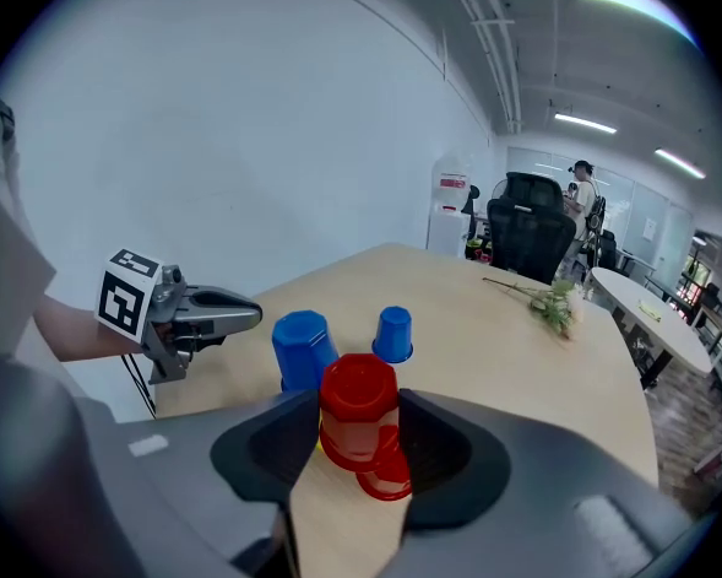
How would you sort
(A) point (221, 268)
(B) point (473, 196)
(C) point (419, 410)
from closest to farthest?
(C) point (419, 410) → (A) point (221, 268) → (B) point (473, 196)

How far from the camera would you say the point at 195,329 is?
0.16 metres

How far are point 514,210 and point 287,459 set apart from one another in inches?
46.57

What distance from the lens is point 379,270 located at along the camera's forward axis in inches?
24.60

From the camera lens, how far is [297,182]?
614 mm

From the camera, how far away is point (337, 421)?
9.0 centimetres

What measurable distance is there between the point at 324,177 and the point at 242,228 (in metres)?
0.39

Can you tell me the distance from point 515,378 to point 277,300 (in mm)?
559

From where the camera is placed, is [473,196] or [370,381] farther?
[473,196]

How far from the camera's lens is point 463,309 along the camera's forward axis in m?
0.41

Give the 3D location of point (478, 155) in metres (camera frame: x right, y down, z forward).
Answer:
(1.755, -2.016, 2.189)

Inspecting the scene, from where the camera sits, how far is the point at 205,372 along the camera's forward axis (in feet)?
0.86

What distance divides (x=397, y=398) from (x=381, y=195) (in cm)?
106.0

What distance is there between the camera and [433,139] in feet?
3.90

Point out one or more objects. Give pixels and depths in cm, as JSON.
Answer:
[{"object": "upside-down red cup", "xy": [358, 415], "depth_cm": 8.7}, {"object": "upside-down blue cup", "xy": [303, 346], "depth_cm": 13.1}, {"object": "smaller-looking blue cup", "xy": [394, 334], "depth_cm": 27.4}]

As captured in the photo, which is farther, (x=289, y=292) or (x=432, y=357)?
(x=289, y=292)

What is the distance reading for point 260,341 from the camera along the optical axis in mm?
340

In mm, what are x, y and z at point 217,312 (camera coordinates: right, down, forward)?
(-165, 25, 179)
